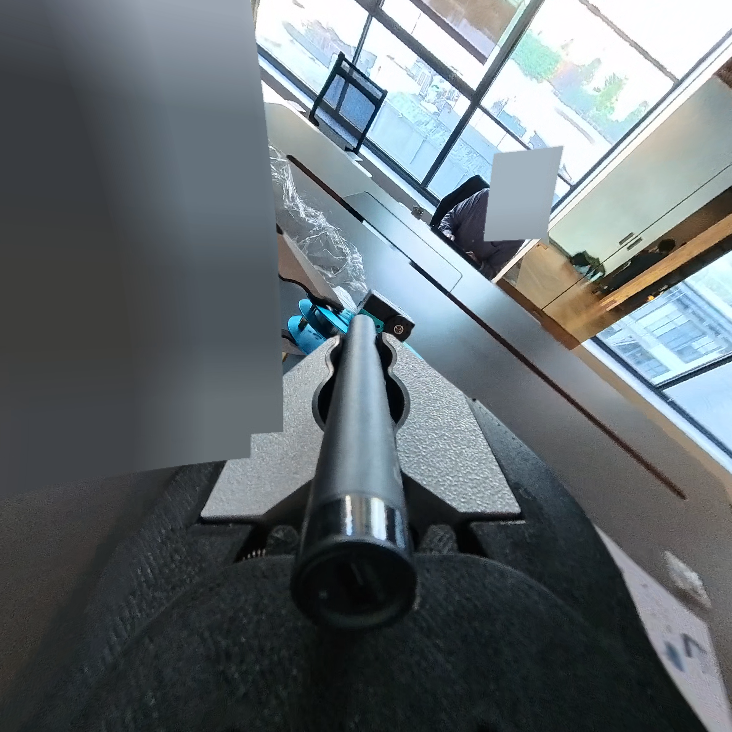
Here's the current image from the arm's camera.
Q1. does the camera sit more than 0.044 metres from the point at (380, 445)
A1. Yes

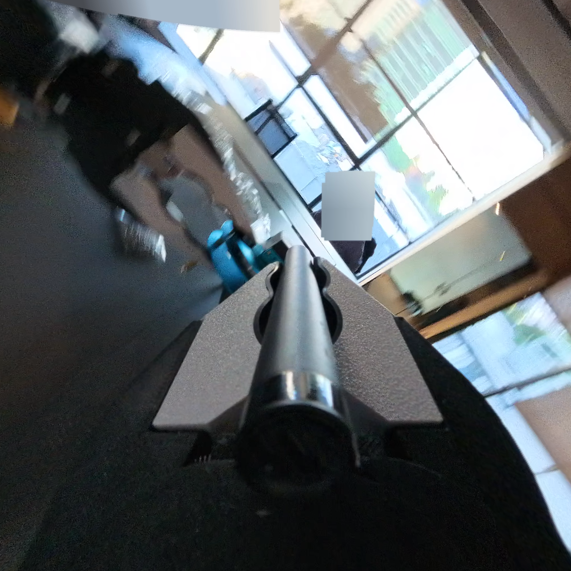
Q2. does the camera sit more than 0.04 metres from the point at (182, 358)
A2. Yes

